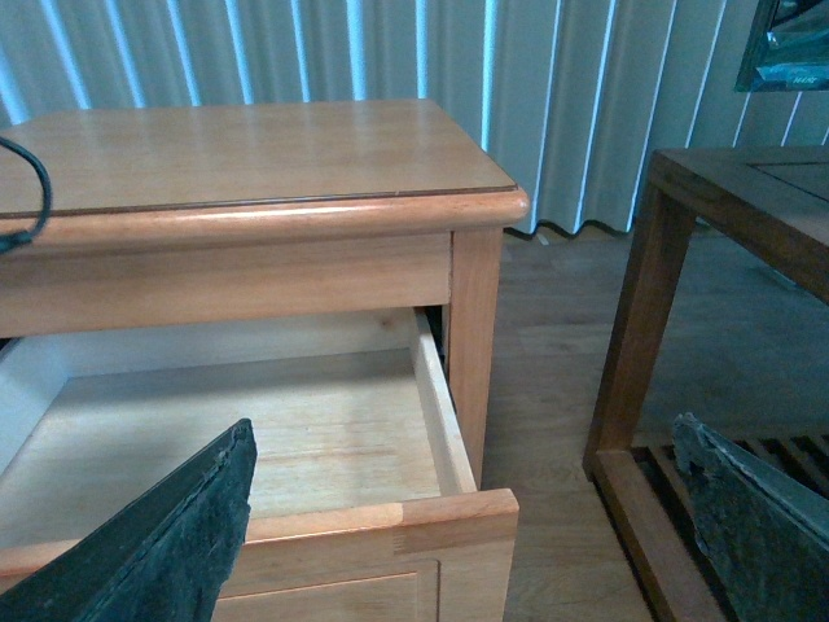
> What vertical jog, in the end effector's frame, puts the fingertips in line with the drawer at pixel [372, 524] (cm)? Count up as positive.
-13.4
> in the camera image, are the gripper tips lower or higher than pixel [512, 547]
higher
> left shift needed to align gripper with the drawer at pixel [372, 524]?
yes
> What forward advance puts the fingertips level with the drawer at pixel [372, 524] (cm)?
8.4
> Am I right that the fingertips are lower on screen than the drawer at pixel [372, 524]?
no
